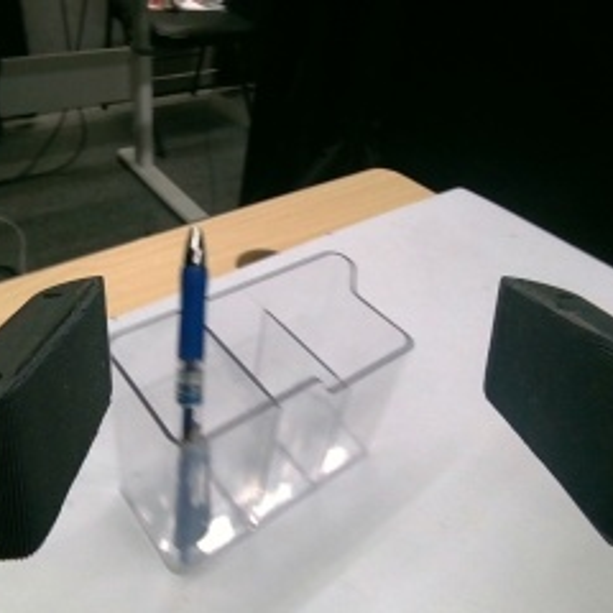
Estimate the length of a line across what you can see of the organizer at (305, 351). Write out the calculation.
True size ~ 14.4 cm
Opposite edges: (120, 471), (381, 314)
Apparent size = sqrt((381 - 120)**2 + (471 - 314)**2) = 305 px
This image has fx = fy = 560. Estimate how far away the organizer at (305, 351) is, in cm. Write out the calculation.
Distance = focal length * true size / apparent size = 560 * 14.4 / 305 = 26.4 cm
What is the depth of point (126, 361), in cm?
22.7
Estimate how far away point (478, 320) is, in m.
0.41
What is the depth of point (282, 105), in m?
1.33
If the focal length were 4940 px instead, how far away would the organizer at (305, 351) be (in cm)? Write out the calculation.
Distance = focal length * true size / apparent size = 4940 * 14.4 / 305 = 233.2 cm
